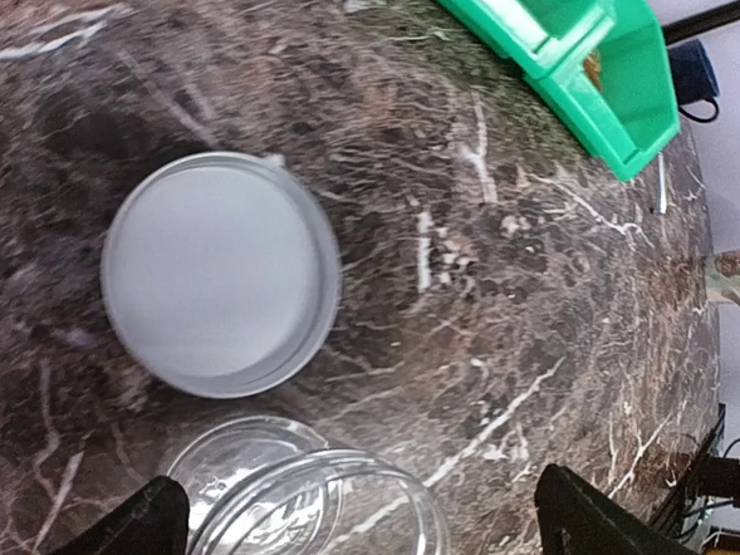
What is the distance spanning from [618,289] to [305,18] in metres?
0.31

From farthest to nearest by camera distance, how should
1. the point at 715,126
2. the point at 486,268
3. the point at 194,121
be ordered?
the point at 715,126, the point at 486,268, the point at 194,121

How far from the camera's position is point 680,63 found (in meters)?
0.43

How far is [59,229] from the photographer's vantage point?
4.68 inches

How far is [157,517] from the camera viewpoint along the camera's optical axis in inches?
2.99

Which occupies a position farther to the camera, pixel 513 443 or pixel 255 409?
pixel 513 443

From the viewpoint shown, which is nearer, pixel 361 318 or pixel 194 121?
pixel 194 121

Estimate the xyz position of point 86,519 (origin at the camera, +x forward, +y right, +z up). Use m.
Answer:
(0.113, -0.099, -0.086)

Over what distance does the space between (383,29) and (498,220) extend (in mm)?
123

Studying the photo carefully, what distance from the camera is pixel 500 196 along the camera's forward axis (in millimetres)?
240

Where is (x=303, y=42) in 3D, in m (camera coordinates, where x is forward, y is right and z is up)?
(0.177, -0.030, 0.108)

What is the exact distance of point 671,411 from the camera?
15.78 inches

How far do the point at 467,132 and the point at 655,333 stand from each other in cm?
30.6

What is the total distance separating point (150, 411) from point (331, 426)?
0.07 metres

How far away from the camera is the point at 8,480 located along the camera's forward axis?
3.89 inches

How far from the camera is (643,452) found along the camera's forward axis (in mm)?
351

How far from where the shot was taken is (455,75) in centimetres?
23.0

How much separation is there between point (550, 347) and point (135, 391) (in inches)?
9.23

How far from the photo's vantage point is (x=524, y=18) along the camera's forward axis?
0.686 feet

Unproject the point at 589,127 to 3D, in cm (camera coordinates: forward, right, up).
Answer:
(25.8, 15.1, 10.2)

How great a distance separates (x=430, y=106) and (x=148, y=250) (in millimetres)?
159

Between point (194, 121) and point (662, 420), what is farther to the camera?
point (662, 420)

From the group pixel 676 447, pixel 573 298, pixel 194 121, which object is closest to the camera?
pixel 194 121
